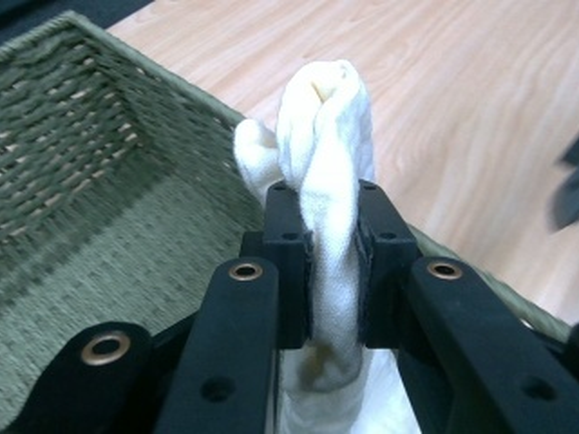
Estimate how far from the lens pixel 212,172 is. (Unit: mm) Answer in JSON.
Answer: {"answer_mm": 246}
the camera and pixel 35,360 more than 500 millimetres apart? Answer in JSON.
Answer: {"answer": false}
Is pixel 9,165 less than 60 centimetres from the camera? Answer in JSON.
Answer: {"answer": true}
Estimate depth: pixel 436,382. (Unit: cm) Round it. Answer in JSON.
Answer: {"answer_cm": 7}
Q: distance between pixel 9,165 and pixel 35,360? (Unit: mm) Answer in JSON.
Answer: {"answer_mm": 119}
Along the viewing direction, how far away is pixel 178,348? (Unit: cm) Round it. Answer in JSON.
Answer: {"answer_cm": 7}
